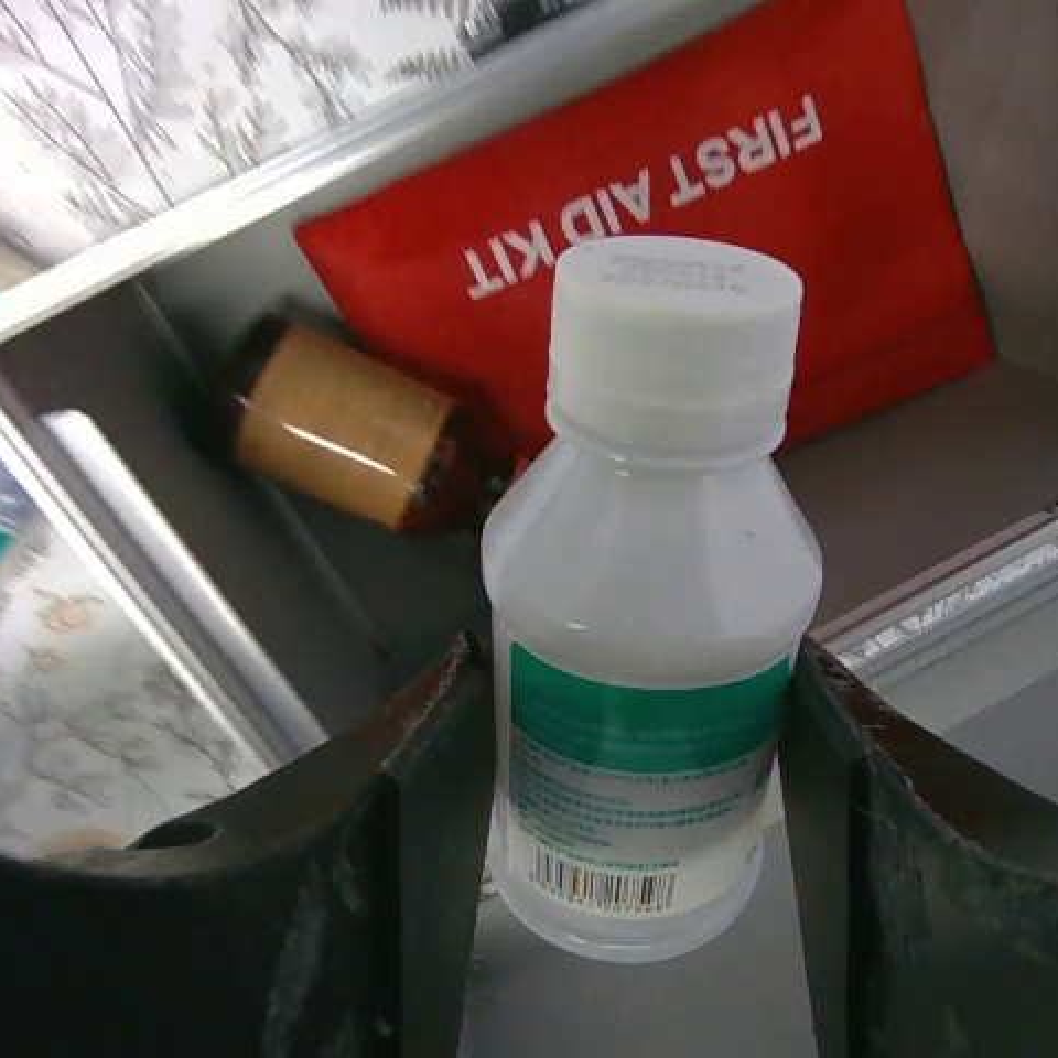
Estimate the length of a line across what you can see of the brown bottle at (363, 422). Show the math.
Real size ~ 4.3 cm
Edge pixels: (316, 499), (397, 369)
Apparent size = sqrt((397 - 316)**2 + (499 - 369)**2) = 153 px
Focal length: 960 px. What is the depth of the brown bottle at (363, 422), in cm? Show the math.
Distance = focal length * real size / apparent size = 960 * 4.3 / 153 = 27.0 cm
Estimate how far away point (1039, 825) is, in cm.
7.5
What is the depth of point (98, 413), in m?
0.199
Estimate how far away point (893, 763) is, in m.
0.091
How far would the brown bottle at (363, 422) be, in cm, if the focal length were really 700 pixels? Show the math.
Distance = focal length * real size / apparent size = 700 * 4.3 / 153 = 19.7 cm
